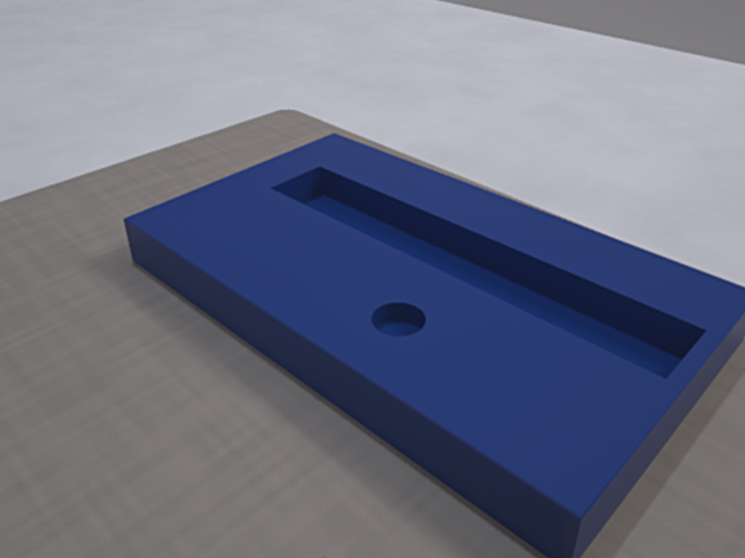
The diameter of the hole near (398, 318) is 1.9 cm.
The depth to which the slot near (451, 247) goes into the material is 1.5 cm.
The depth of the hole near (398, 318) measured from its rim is 0.8 cm.
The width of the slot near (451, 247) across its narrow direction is 3.2 cm.
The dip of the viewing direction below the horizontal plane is 35 degrees.
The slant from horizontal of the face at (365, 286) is 0 degrees.
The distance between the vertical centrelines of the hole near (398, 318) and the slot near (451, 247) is 5.1 cm.
